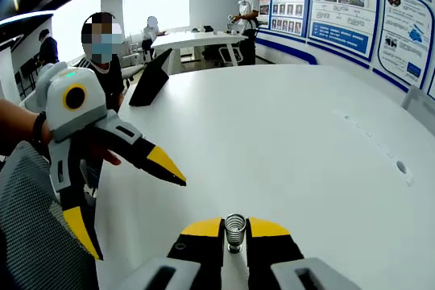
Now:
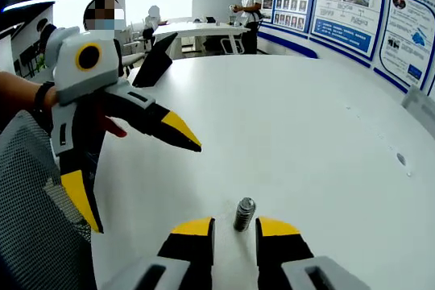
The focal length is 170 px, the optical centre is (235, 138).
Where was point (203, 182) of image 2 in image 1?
[198, 206]
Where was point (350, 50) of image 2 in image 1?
[348, 52]
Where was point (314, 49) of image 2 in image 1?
[312, 53]
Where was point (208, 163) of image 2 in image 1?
[202, 187]
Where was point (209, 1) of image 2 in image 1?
[206, 9]
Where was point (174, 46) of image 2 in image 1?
[172, 57]
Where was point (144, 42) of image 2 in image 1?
[143, 53]
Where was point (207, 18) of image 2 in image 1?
[205, 27]
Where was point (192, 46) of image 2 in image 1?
[191, 55]
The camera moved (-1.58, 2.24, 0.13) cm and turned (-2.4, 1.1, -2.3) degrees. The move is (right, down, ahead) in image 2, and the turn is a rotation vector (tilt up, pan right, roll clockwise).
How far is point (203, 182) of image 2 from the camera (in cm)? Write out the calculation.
Match in image 1: (198, 206)
Lens distortion: too large to triangulate
Estimated depth ≈ 20.9 cm
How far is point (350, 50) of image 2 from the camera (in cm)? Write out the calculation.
Match in image 1: (348, 52)
Lens distortion: too large to triangulate
Estimated depth ≈ 167.3 cm
